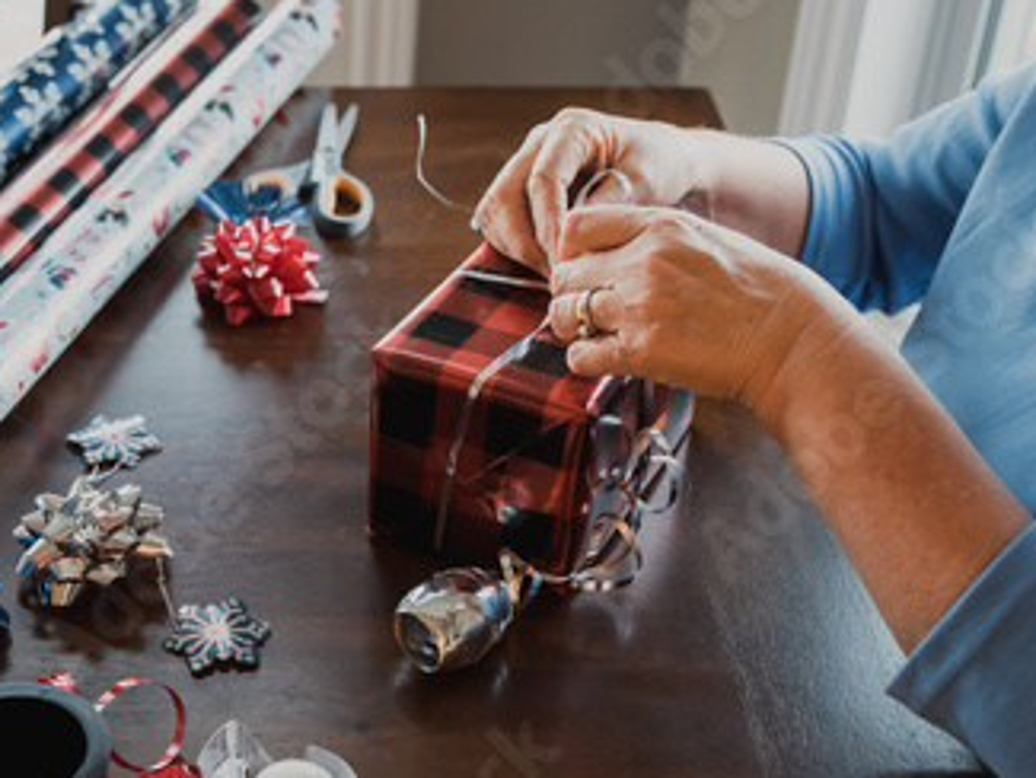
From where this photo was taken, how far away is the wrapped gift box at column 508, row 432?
1.41 metres
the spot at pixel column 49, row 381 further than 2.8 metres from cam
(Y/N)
N
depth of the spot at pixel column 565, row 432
1.39 metres
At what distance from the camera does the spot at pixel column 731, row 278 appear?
1.43 metres
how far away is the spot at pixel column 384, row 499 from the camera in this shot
1.47 metres
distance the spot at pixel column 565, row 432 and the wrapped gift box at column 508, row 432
0.04 metres
